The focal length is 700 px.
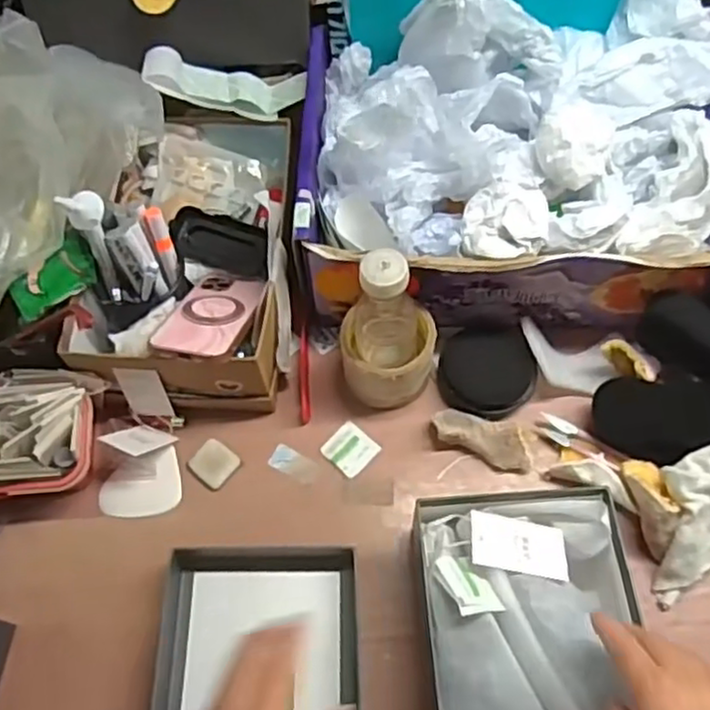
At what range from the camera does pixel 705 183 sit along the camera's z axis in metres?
0.63

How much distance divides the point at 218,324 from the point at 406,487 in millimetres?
234

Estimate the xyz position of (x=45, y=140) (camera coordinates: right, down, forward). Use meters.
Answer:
(-0.281, -0.194, 0.617)

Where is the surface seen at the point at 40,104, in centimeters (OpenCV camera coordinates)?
(-27.4, -21.9, 59.3)

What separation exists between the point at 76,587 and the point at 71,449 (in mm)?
126

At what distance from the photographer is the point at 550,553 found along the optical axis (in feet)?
1.86

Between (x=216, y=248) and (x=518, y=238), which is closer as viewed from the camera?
(x=518, y=238)

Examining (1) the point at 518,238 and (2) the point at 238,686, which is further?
(1) the point at 518,238

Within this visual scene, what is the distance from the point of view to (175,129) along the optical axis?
0.76 m

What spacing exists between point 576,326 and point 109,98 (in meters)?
0.51

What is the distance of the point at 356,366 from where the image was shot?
648mm

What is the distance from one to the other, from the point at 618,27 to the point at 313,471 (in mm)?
535

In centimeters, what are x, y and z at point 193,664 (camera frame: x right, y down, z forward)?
(-13.7, 26.1, 60.1)

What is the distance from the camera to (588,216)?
614 mm

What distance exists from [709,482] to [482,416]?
19.7 centimetres

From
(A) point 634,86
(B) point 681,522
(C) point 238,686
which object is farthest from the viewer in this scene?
(A) point 634,86

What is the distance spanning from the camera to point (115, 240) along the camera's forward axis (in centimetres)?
64.6

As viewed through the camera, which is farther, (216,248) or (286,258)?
(216,248)

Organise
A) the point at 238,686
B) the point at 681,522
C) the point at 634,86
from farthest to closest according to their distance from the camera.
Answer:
the point at 634,86, the point at 681,522, the point at 238,686

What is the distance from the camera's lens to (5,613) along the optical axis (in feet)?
2.02

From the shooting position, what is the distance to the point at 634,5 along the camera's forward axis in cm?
67.9

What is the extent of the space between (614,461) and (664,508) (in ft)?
0.20

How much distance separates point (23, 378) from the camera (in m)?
0.65
